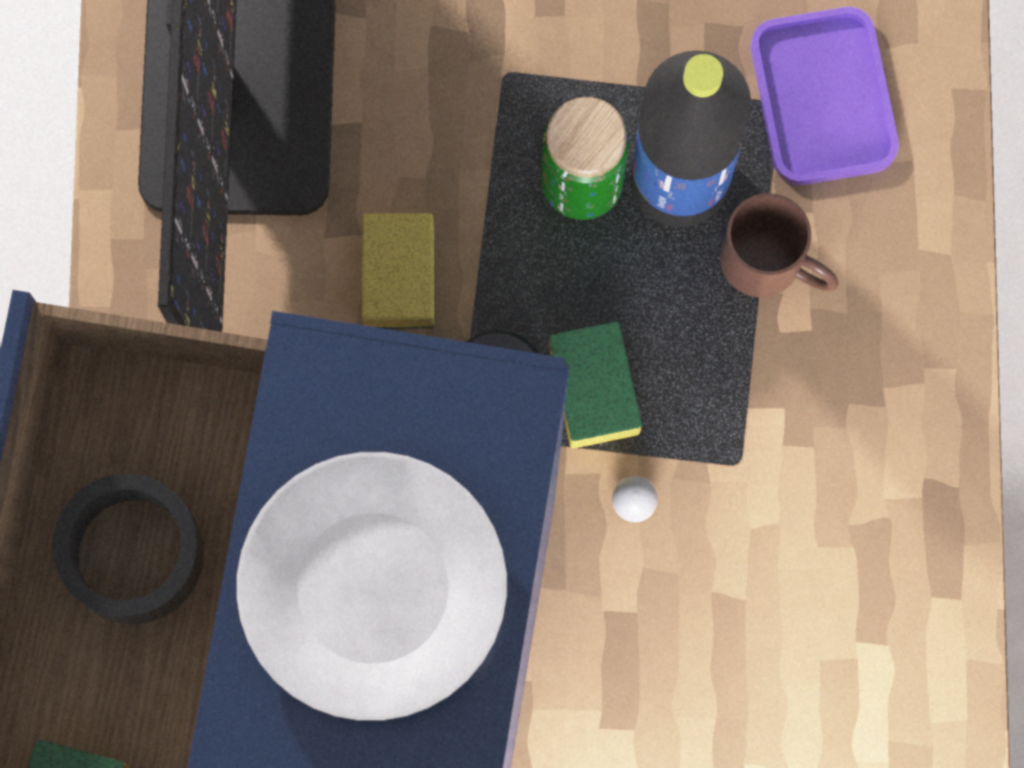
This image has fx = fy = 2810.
The real-world distance between the plate at <371, 586> and the ball at <634, 498> is approximately sixty-one centimetres.
Measured from the camera, the ball at <634, 498> is two hundred forty-one centimetres away.
Comparing the tray at <824, 96> and the plate at <371, 586>, the more distant object is the tray.
The picture puts the bottle at <689, 137> at a depth of two hundred twenty-five centimetres.
The tray at <824, 96> and the bottle at <689, 137> sit about thirty centimetres from each other.
Of the point at <134, 696> and the point at <274, 82>, the one nearer the lens is the point at <134, 696>.
